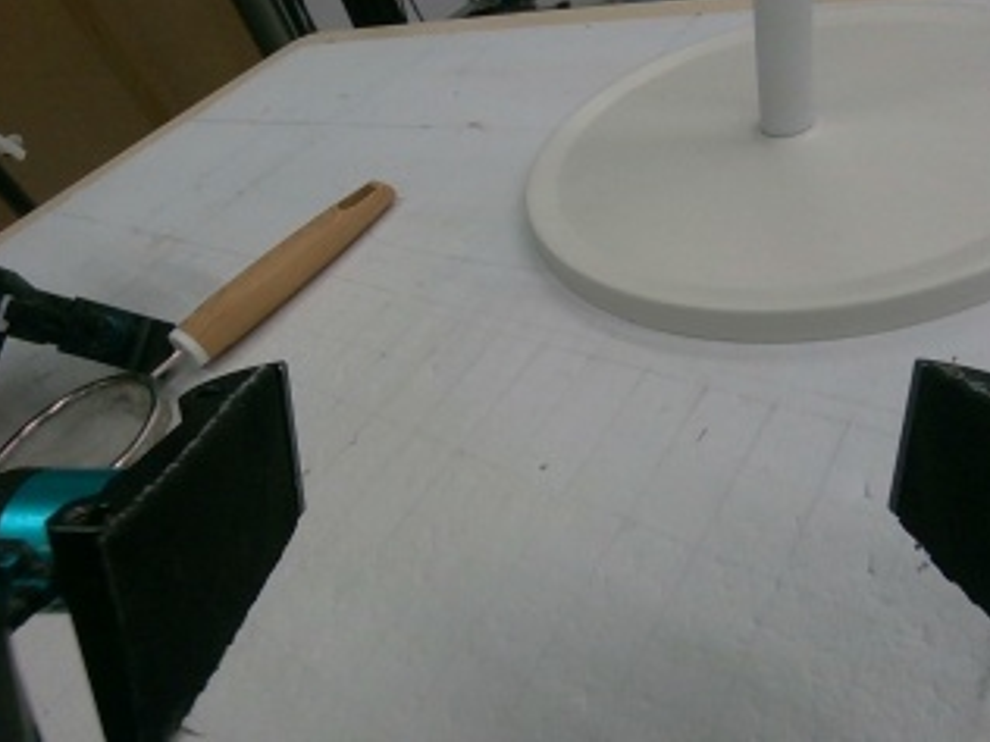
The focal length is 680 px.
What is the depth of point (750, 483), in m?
0.17
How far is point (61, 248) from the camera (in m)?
0.44
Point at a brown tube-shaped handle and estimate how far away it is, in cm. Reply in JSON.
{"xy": [242, 302], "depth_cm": 28.1}
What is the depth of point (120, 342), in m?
0.27
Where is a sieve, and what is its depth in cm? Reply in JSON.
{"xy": [101, 424], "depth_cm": 26.5}
